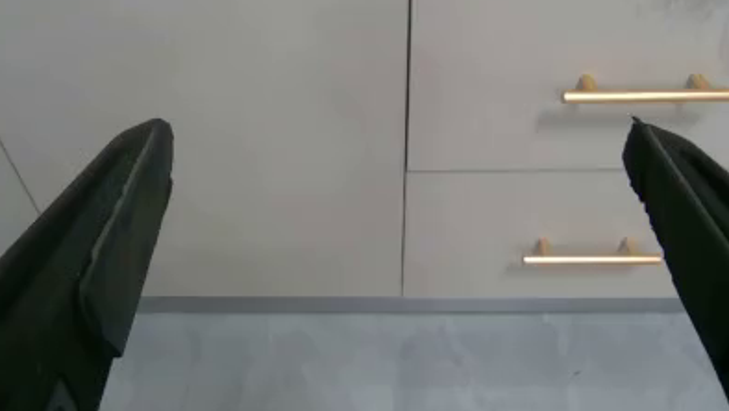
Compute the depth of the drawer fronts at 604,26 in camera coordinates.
About 53.7 centimeters.

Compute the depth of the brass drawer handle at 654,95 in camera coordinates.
About 58.3 centimeters.

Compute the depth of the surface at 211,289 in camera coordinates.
About 84.2 centimeters.

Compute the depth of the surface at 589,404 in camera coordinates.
About 73.5 centimeters.

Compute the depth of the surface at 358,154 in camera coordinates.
About 66.5 centimeters.

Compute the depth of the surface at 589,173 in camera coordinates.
About 69.9 centimeters.

